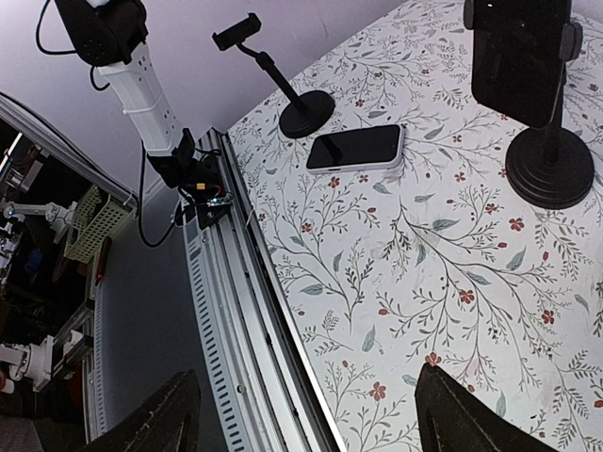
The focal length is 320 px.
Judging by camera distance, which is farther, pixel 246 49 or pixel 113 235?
pixel 113 235

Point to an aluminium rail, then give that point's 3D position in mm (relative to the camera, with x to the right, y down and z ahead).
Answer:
(236, 283), at (-98, 88, 467)

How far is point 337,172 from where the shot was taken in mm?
464

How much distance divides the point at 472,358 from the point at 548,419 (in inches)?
3.95

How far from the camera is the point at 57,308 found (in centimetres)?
264.4

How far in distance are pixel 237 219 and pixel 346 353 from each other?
0.296 metres

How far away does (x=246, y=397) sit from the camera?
362 mm

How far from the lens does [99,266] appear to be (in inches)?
29.72

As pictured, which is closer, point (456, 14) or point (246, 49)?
point (246, 49)

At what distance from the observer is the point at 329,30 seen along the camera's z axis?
687mm

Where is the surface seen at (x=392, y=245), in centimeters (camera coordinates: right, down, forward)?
(10.4, 2.4, 36.4)

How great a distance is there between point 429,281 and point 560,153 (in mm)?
215

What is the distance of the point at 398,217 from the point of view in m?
0.377

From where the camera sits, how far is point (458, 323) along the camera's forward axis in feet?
0.927

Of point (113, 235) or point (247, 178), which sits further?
point (113, 235)

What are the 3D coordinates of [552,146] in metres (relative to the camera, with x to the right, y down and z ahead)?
(0.263, -0.082, 0.262)

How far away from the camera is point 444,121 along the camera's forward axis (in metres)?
0.404

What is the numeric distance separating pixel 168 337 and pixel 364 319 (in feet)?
1.133
